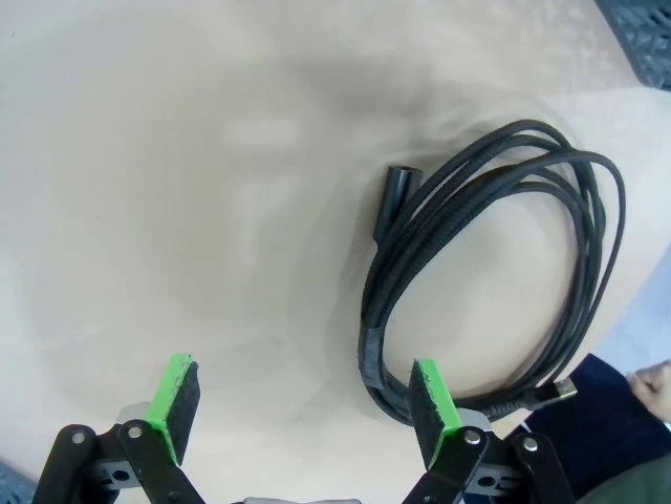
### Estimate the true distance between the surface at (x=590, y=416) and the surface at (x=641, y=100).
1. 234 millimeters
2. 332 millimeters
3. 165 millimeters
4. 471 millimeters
4

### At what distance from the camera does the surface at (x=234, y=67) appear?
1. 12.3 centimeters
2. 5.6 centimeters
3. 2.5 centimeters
1

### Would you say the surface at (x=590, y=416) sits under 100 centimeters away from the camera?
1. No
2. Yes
2

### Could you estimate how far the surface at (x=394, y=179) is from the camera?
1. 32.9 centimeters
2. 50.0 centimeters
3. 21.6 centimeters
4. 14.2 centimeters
4

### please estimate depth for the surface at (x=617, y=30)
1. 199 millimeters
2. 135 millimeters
2

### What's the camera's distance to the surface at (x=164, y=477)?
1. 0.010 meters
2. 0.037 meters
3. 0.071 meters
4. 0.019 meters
3

